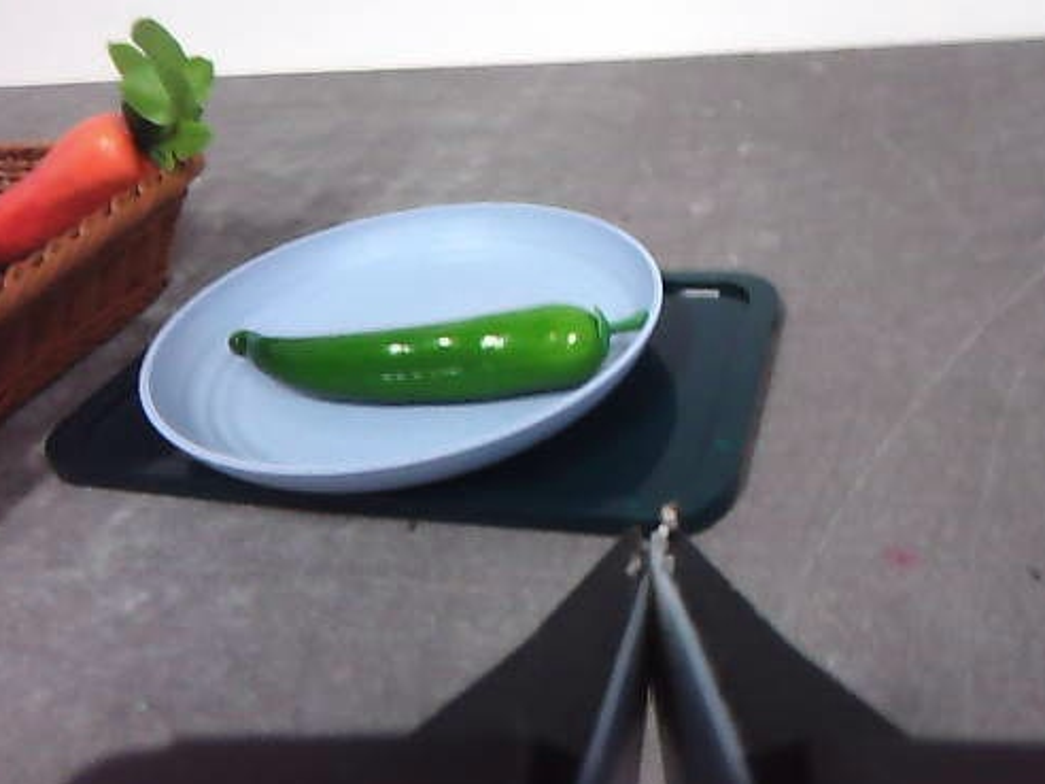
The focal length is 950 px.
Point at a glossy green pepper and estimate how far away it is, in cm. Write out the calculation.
Position in the image: (434, 353)
Edge pixels: (268, 374), (607, 345)
Size in pixels = √((607 - 268)² + (374 - 345)²) = 340 px
Actual size ≈ 13.3 cm
Depth = focal length × actual size / size in pixels = 950 × 13.3 / 340 = 37.2 cm
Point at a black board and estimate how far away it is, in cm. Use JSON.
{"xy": [699, 385], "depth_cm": 36.7}
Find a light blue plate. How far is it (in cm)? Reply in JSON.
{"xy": [306, 277], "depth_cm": 43.4}
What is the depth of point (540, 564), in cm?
30.1
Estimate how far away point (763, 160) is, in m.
0.549
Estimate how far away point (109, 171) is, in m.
0.440
